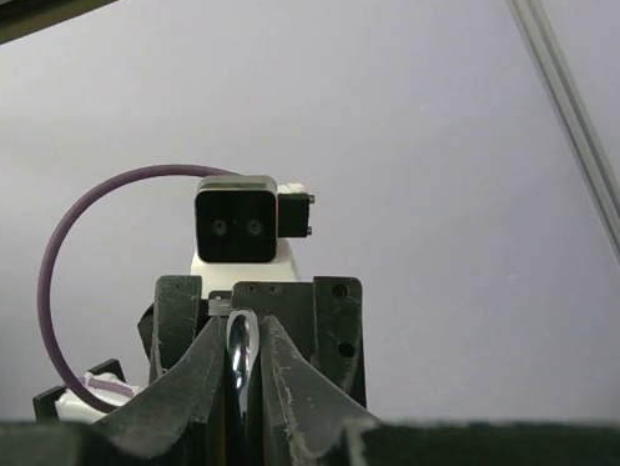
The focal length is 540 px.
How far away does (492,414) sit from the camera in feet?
2.886

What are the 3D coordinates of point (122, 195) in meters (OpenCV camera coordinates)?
(-0.281, -0.056, 0.786)

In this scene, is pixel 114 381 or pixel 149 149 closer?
pixel 114 381

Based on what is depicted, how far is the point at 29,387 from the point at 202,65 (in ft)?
1.799

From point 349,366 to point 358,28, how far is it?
753 millimetres

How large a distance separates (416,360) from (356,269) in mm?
172

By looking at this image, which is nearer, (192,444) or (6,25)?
(192,444)

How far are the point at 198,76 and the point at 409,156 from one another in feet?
1.149

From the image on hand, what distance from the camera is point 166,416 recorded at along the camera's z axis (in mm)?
77

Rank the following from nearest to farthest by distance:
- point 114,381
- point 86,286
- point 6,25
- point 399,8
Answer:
point 114,381, point 86,286, point 399,8, point 6,25

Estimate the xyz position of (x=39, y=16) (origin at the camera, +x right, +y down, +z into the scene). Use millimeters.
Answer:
(-1201, -960, 2307)

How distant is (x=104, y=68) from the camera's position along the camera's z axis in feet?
2.602

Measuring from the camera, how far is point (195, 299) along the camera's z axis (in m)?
0.241

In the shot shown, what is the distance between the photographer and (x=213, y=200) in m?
0.273

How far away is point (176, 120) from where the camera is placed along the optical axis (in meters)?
0.809

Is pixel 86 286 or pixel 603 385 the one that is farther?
pixel 603 385

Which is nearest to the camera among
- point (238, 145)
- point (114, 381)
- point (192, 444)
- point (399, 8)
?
point (192, 444)

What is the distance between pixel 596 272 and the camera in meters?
0.931

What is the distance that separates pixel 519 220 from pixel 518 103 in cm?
18.9

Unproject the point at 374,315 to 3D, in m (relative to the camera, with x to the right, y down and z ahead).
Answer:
(0.098, 0.129, 0.852)

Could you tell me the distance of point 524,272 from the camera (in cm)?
90.6

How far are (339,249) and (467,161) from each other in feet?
0.820

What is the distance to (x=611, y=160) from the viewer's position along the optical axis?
91.1cm
